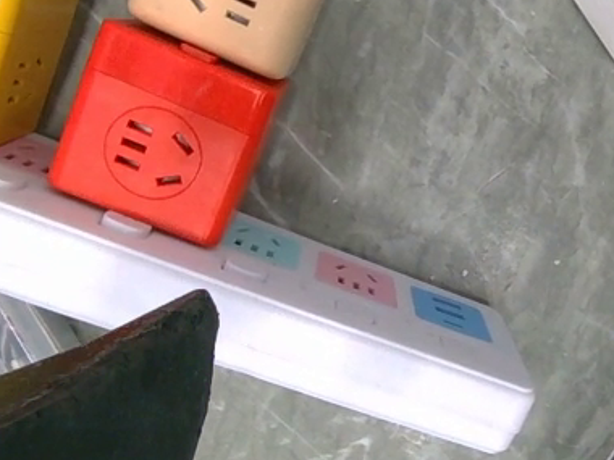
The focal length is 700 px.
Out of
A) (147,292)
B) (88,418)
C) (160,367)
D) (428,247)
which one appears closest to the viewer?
(88,418)

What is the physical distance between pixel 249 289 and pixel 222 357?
0.081 ft

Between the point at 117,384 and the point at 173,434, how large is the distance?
0.083ft

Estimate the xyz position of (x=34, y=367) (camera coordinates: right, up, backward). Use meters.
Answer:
(-0.038, -0.020, -0.111)

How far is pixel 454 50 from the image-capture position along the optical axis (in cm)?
30.0

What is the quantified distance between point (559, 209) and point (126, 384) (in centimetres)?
24.7

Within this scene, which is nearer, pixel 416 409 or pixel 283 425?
pixel 416 409

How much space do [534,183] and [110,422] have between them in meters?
0.24

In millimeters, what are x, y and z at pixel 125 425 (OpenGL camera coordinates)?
(-27, -30, -114)

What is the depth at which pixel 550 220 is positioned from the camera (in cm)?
31.3

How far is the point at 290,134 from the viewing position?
0.31 metres

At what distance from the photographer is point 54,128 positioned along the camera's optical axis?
311 mm

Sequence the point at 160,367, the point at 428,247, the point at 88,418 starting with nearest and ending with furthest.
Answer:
the point at 88,418 < the point at 160,367 < the point at 428,247

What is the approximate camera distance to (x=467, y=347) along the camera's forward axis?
0.857ft

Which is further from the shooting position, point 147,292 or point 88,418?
point 147,292

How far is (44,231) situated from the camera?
237 mm

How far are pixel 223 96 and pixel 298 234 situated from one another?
8.6cm

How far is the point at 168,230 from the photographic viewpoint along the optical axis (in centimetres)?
25.3

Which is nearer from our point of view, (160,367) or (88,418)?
(88,418)

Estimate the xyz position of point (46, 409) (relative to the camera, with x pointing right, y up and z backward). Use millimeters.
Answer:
(-31, -22, -94)

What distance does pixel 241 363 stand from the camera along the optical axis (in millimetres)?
245

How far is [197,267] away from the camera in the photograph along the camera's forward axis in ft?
0.80

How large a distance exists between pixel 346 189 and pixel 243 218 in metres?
0.05
